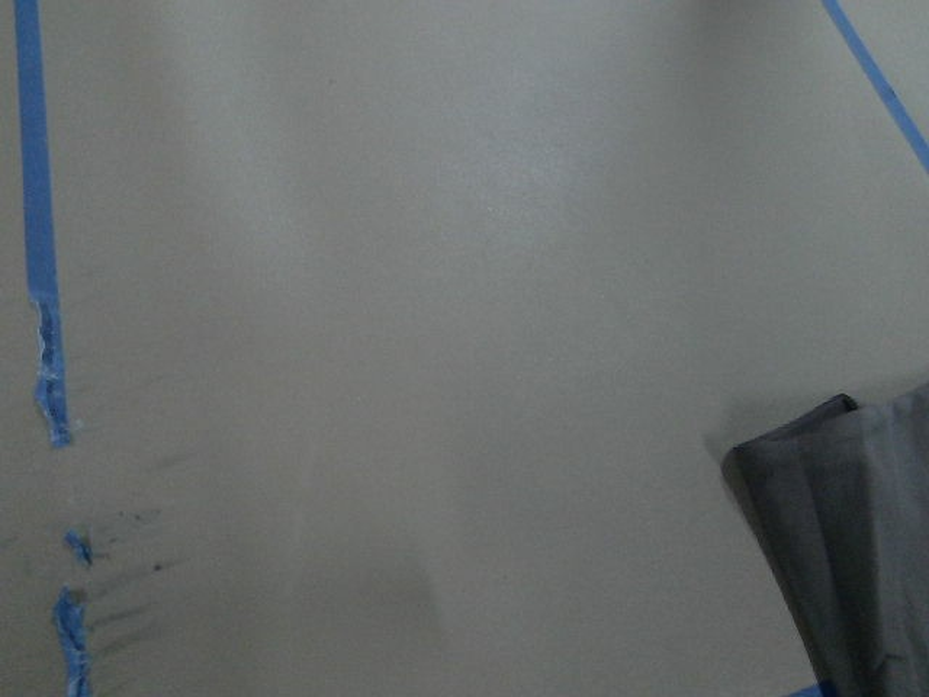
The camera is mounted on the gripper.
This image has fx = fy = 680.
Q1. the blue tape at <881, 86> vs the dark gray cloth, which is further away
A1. the blue tape

